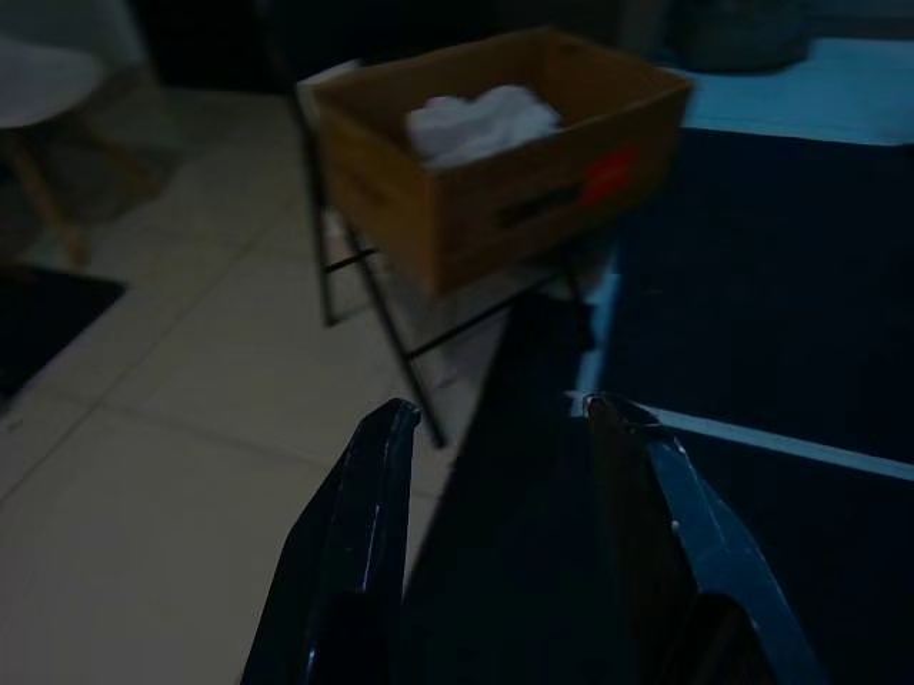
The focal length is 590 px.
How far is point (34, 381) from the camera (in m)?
1.19
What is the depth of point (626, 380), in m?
1.13
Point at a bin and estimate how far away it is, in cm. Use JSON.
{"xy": [454, 224], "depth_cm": 69.0}
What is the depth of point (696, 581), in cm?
6.3
